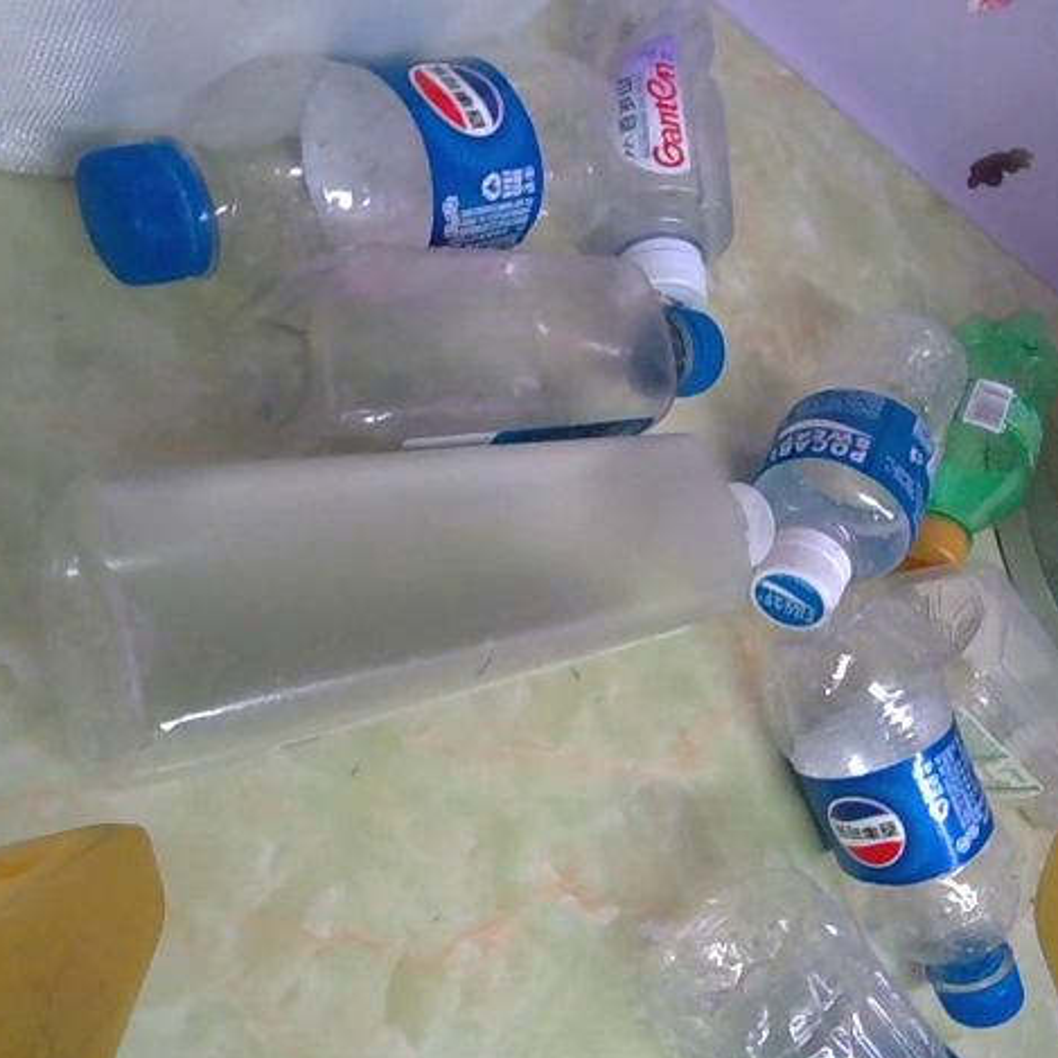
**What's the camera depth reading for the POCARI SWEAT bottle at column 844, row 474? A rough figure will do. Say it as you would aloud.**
three hundred eight millimetres

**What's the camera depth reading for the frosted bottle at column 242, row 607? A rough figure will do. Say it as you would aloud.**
one hundred sixty millimetres

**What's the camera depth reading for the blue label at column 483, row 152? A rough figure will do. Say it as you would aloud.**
two hundred thirty-six millimetres

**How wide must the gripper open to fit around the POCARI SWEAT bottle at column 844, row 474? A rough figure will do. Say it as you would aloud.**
fifty-nine millimetres

